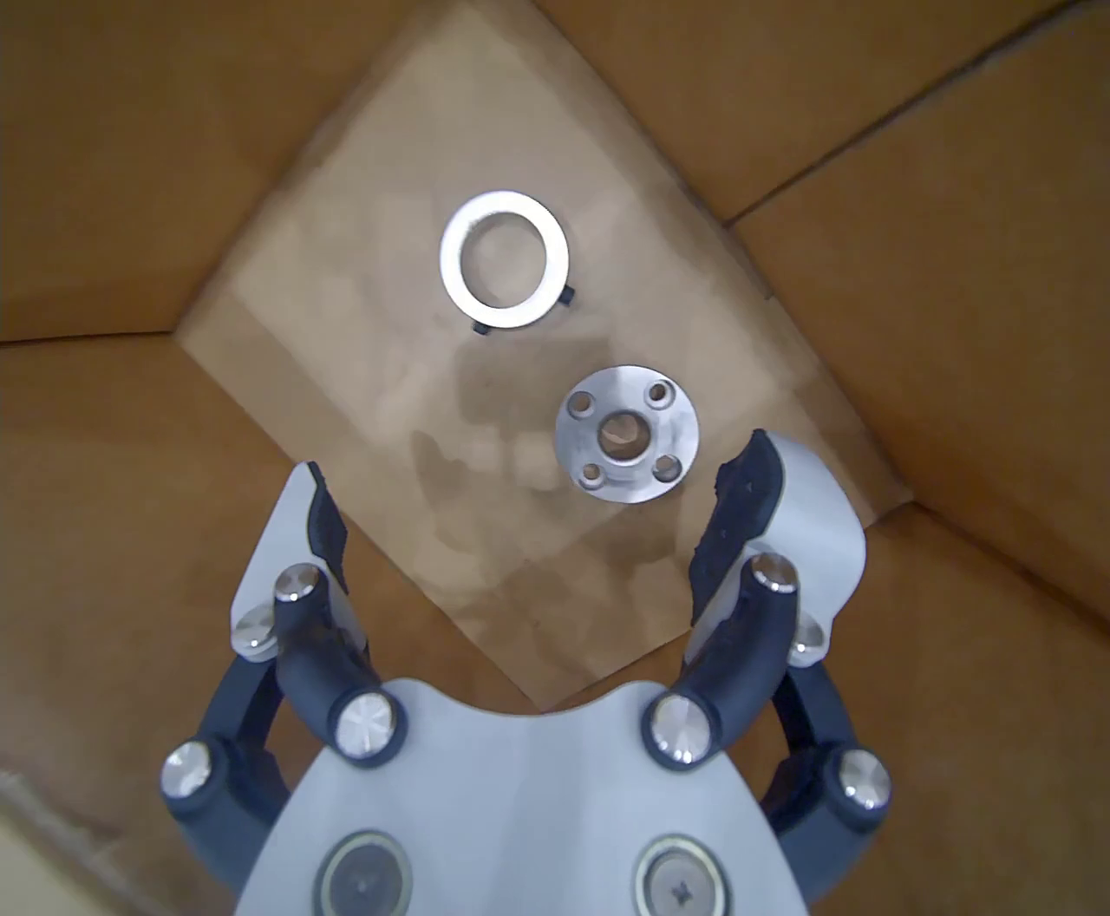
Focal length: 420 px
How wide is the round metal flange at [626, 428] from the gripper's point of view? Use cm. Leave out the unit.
5.6

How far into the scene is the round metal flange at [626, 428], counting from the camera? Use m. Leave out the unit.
0.172

